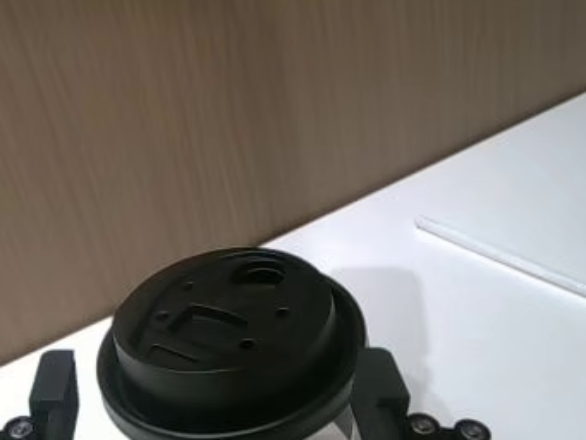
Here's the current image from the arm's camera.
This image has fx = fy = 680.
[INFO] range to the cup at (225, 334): 20.7 centimeters
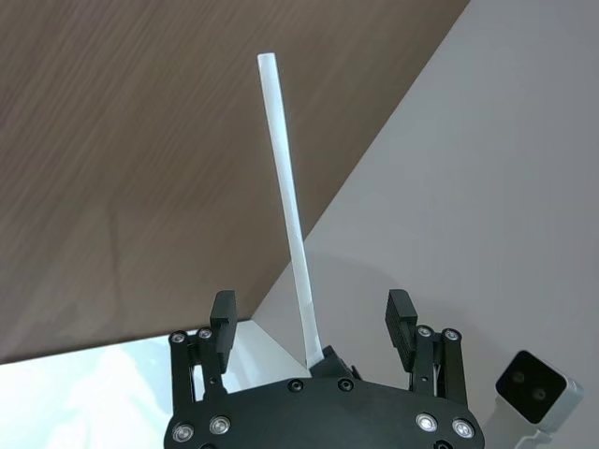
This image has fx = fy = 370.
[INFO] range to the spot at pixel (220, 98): 37.2 centimeters
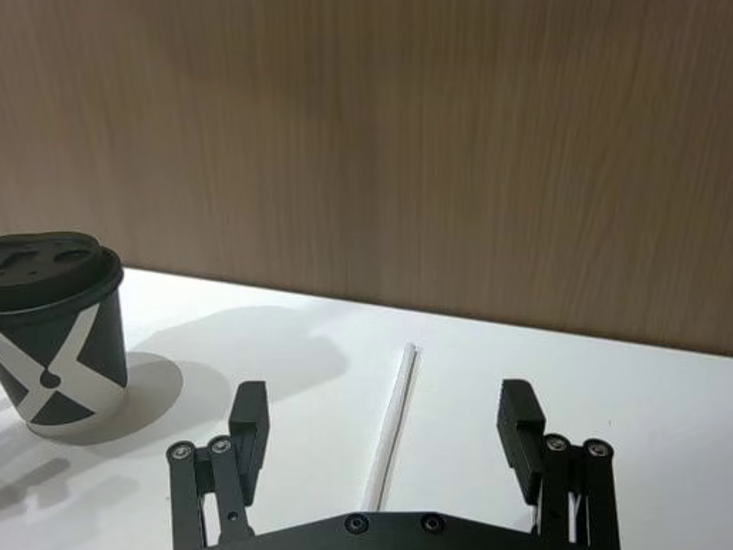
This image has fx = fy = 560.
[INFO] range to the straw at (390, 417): 34.6 centimeters
